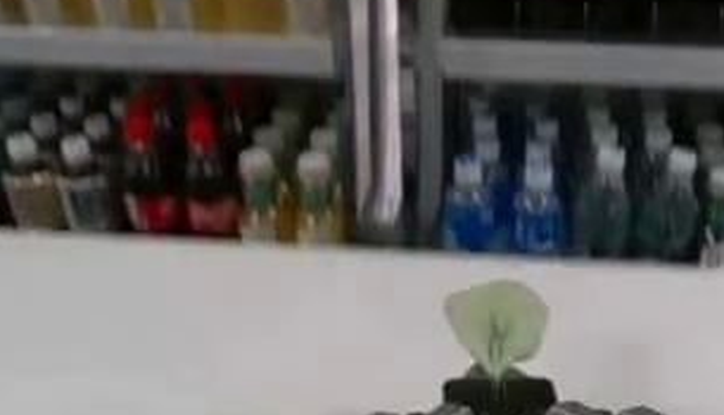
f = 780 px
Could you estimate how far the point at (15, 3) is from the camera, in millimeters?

Approximately 932 millimeters

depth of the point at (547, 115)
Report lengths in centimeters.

Approximately 103.9 centimeters

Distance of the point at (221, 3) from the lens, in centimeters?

Approximately 89.8 centimeters

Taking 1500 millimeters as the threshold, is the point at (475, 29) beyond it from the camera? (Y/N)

N

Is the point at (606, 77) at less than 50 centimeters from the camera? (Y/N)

N

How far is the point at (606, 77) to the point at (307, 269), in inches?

Approximately 22.4 inches

